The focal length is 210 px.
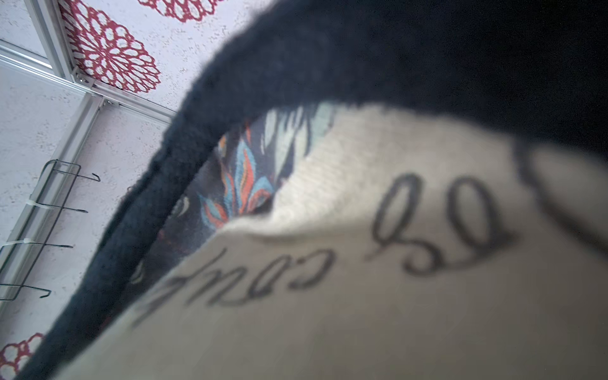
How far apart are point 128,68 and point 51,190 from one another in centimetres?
29.1

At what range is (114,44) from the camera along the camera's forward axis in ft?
1.442

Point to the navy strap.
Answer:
[165, 165]

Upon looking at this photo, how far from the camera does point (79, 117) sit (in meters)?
0.490

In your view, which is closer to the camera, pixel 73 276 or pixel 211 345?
pixel 211 345

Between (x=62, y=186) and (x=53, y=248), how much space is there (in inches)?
4.61

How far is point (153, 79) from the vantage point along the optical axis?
0.519 meters

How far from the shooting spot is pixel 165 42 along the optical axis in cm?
43.3

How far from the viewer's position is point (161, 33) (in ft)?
1.370

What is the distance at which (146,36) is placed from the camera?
42.4 cm

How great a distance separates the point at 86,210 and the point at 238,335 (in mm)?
628

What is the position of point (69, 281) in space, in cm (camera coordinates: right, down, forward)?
(-46.7, 17.9, 42.7)

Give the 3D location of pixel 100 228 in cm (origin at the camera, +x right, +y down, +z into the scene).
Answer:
(-44.8, 8.7, 47.2)

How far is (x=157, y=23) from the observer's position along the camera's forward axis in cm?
40.0

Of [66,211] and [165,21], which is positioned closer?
[165,21]

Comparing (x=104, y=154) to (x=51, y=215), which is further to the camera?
(x=104, y=154)

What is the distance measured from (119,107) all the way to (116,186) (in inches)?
7.87

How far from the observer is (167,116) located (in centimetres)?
60.5
